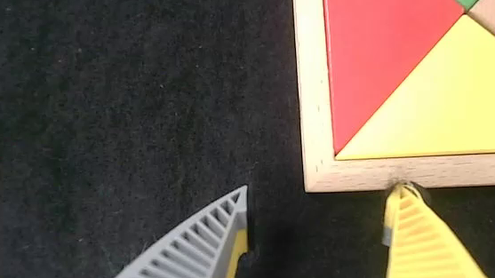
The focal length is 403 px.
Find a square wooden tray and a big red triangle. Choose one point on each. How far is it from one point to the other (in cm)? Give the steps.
Square wooden tray: at (305, 53), depth ~ 13.8 cm
Big red triangle: at (379, 36), depth ~ 13.7 cm
Difference across the image ~ 2.5 cm
Depth difference = 13.8 - 13.7 = 0.1 cm
Straight-line distance = sqrt(difference across the image**2 + depth difference**2) = sqrt(2.5**2 + 0.1**2) = 2.5 cm
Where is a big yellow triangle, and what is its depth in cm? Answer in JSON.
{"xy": [468, 107], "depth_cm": 13.3}
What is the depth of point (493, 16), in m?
0.139
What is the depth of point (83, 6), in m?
0.148
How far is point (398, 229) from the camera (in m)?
0.107
